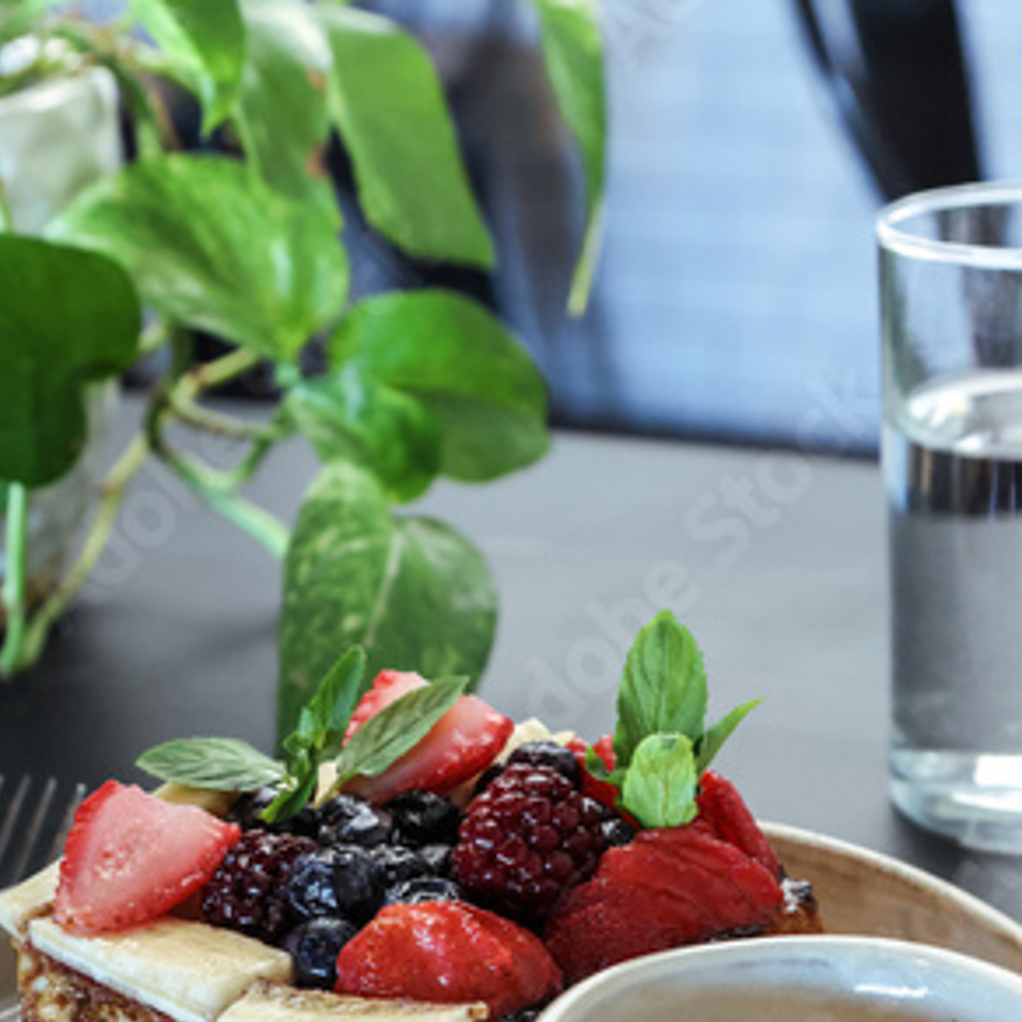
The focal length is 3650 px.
Input: Could you estimate how far the mint sprig located at <309, 743> is from the camera? Answer in a sentence.
Output: Measured from the camera, the mint sprig located at <309, 743> is 65.3 centimeters away.
Input: The berry topped toast — depth? Answer in a sentence.
Output: The berry topped toast sits 61.0 centimeters from the camera.
Input: Is point <323, 628> set back farther from the camera than point <593, 824>? Answer yes or no.
Output: Yes
Input: Quick one: depth of the silver fork? Answer in a sentence.
Output: The distance between the camera and the silver fork comes out to 77.7 centimeters.
Input: Please determine how far apart the berry topped toast located at <376, 936> and the strawberry located at <659, 901> are. Answer in a sentence.
Output: In the real scene, the berry topped toast located at <376, 936> and the strawberry located at <659, 901> are separated by 4.9 centimeters, point to point.
Input: Based on this photo, what's the distance between the mint sprig located at <309, 743> and the silver fork located at <5, 838>? Answer in a sentence.
Output: The distance from the mint sprig located at <309, 743> to the silver fork located at <5, 838> is 14.2 centimeters.
Input: How far is the strawberry located at <659, 901> from me, looking through this camera? Answer in a sentence.
Output: The depth of the strawberry located at <659, 901> is 62.1 centimeters.
Input: For this image, determine the depth of point <264, 36>. Answer in a sentence.
Output: Point <264, 36> appears at a camera distance of 84.5 centimeters.
